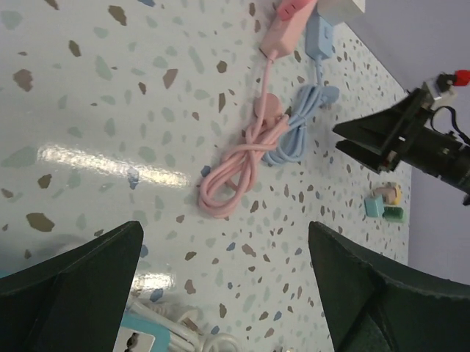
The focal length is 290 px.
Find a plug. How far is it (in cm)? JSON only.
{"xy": [319, 37], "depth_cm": 47.2}
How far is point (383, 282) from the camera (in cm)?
7.5
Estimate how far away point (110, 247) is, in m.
0.109
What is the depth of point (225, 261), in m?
0.359
